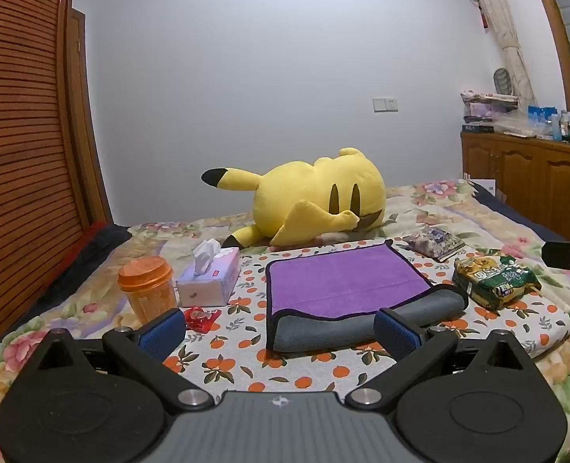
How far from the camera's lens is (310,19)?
155.4 centimetres

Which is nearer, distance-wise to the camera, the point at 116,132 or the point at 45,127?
the point at 45,127

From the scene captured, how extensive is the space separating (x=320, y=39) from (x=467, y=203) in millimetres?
1391

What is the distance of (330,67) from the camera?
65.41 inches

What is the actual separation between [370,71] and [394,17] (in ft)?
1.701

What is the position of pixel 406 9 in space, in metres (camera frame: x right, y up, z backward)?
(0.873, 1.610, -1.515)

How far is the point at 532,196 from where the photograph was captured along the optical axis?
3.838 feet

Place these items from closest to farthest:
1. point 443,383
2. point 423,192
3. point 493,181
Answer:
point 443,383, point 423,192, point 493,181

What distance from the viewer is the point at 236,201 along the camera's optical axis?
1.910 metres

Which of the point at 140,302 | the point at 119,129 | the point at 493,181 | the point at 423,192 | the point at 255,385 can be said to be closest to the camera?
the point at 255,385

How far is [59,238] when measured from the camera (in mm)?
716

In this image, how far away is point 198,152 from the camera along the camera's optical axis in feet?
5.894

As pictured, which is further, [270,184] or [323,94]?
[323,94]

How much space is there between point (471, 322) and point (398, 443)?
16.49 inches

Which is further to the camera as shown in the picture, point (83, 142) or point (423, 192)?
point (83, 142)

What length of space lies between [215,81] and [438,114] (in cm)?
152.6

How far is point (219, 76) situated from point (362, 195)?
4.584 feet

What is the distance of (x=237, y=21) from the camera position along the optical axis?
153.7cm

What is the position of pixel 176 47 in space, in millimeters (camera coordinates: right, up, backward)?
(-711, 1233, -1566)

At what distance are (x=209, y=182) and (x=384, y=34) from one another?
5.564ft

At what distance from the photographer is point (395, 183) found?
1903 mm

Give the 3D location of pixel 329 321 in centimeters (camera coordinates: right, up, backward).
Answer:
(6.4, -12.9, -40.4)

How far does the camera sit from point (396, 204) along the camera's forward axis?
1.033 m
